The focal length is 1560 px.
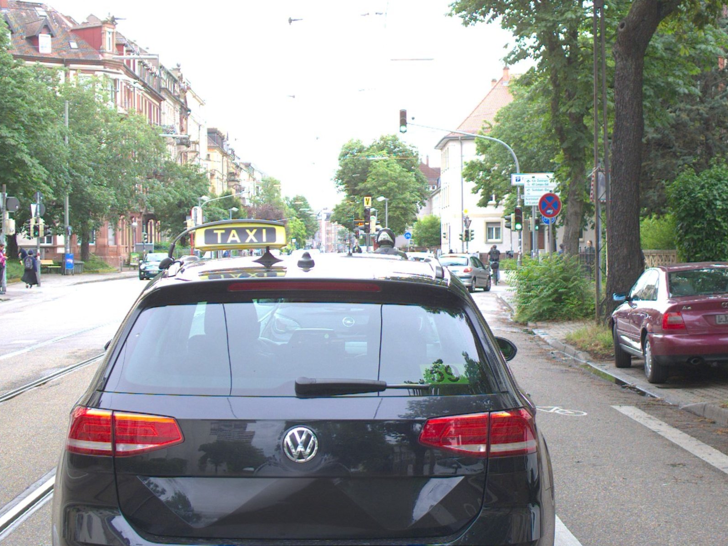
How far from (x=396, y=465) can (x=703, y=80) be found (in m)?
31.5

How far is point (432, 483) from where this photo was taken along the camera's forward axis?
16.2 ft

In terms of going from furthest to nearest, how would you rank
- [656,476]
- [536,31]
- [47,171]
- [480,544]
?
1. [47,171]
2. [536,31]
3. [656,476]
4. [480,544]

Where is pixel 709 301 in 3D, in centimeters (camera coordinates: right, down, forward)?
(400, 33, 1803)

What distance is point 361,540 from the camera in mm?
4850

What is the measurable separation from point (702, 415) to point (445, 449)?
11.0 m

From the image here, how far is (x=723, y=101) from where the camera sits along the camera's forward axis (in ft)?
127

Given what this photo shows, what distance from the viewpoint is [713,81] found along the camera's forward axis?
1593 inches

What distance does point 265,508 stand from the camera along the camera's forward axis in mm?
4814

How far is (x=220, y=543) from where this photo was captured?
4.86 metres

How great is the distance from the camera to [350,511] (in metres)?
4.91

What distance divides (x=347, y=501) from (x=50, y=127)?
2969 inches

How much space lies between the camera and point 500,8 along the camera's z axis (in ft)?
115

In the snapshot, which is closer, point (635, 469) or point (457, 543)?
point (457, 543)

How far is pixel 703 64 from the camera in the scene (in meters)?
35.9

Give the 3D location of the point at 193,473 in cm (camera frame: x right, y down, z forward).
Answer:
(-52, 61, 480)

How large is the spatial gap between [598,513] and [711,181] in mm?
27848

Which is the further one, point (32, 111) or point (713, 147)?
point (32, 111)

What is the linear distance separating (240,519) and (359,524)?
371 millimetres

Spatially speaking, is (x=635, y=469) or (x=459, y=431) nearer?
(x=459, y=431)

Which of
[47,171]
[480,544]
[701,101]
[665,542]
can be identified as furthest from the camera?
[47,171]

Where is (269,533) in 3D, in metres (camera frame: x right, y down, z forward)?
(-0.30, 0.82, 4.95)

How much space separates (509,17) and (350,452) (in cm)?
3145
